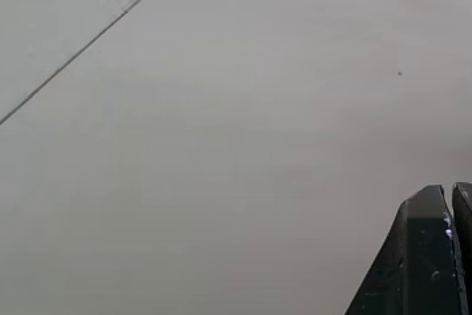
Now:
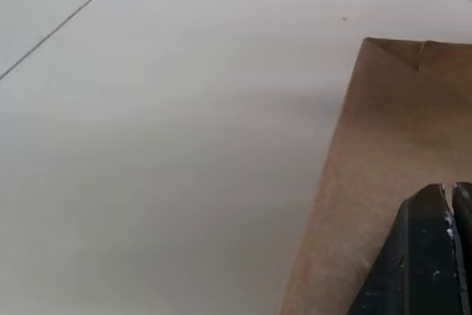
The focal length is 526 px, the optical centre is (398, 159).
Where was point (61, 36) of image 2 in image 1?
[86, 49]
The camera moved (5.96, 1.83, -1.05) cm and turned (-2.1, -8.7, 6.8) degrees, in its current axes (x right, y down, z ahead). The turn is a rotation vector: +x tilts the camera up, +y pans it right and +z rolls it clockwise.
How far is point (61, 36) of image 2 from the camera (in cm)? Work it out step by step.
Same point in image 1: (86, 49)
Lens distortion: too large to triangulate
Depth ~ 25.7 cm
